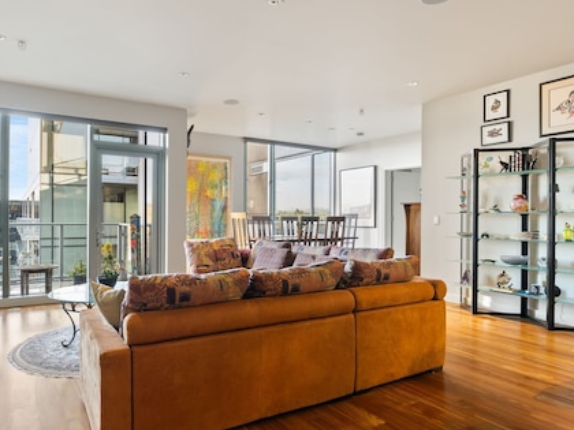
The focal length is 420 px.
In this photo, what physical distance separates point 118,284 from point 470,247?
14.1 feet

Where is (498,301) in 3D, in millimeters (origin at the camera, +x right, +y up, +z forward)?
(2515, -1040, 5286)

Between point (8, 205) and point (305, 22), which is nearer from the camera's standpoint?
point (305, 22)

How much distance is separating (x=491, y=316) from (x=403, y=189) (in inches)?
156

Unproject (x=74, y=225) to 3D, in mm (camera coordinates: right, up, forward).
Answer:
(-2896, -149, 5401)

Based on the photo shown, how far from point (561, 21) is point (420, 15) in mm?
1163

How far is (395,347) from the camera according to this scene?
9.45 ft

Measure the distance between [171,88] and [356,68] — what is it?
2.20 metres

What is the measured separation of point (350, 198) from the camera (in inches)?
356

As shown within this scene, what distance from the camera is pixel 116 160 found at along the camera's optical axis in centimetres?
567

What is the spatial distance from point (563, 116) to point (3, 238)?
6569mm

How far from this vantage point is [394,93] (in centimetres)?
551

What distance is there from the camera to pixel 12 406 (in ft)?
7.68

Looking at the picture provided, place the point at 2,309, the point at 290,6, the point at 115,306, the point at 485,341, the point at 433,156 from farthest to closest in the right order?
the point at 433,156
the point at 2,309
the point at 485,341
the point at 290,6
the point at 115,306

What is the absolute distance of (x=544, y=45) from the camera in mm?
4091

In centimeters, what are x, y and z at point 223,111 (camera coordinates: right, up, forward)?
(-96, 154, 614)

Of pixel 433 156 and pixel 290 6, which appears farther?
pixel 433 156

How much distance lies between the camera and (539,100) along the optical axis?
16.0 feet

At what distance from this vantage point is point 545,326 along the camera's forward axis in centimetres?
466

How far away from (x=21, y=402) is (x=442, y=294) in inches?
115

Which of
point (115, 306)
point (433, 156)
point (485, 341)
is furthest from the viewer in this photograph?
point (433, 156)

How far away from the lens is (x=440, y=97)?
18.8 feet

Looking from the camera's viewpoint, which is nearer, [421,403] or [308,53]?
[421,403]
